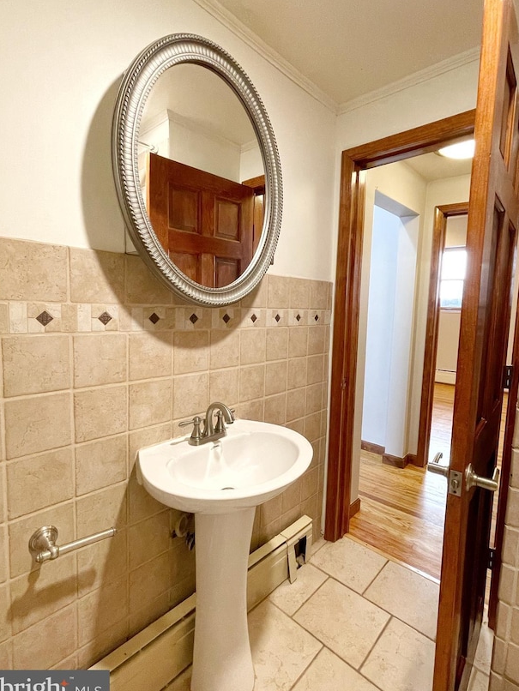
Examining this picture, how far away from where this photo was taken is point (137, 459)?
3.40ft

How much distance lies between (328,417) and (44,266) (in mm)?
1456

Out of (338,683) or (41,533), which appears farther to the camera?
(338,683)

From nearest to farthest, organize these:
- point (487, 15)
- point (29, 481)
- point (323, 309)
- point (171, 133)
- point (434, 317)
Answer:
point (487, 15) → point (29, 481) → point (171, 133) → point (323, 309) → point (434, 317)

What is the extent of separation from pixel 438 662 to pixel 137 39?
1794 mm

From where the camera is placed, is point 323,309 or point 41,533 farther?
point 323,309

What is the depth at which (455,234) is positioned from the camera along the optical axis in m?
5.31

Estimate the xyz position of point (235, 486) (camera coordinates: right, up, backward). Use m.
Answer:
(-0.08, -0.47, -1.16)

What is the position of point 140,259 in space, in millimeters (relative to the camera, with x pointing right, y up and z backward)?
(-349, 253, -1019)

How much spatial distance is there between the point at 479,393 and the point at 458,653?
28.9 inches

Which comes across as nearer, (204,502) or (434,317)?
(204,502)

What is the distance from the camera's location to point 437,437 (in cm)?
348

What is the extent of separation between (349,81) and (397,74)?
197 millimetres

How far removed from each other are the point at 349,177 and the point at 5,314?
1.54m

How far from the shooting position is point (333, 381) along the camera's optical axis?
1819 millimetres

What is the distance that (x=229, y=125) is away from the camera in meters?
1.20

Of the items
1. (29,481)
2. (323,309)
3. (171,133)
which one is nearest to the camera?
(29,481)

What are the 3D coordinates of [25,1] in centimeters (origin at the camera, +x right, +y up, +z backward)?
(-53, 77, -78)

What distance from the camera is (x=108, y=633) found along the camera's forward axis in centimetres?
105

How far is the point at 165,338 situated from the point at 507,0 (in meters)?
1.12

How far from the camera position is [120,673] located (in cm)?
101

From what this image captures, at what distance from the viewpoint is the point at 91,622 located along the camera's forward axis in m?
1.01

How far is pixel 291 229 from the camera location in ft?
4.96
